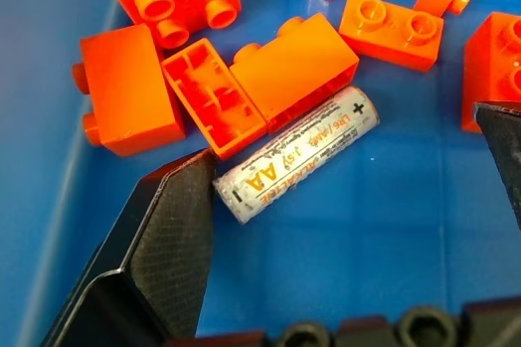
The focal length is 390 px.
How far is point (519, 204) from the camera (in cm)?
8.5
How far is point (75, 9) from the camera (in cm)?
11.6
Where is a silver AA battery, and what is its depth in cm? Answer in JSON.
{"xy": [295, 152], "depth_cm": 10.7}
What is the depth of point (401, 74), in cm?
12.8
